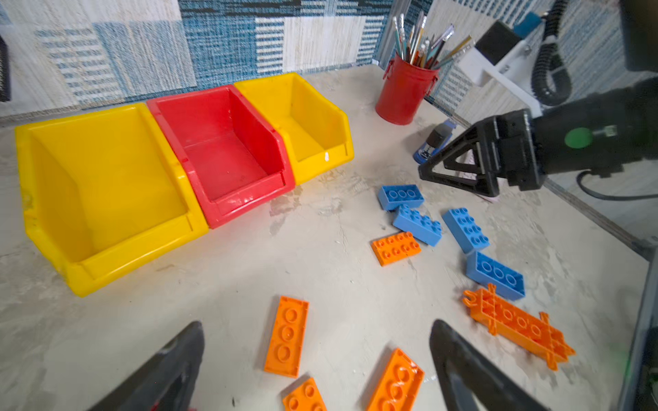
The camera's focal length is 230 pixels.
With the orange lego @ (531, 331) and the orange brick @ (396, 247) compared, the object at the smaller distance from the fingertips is the orange brick.
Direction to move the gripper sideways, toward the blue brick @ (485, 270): right.
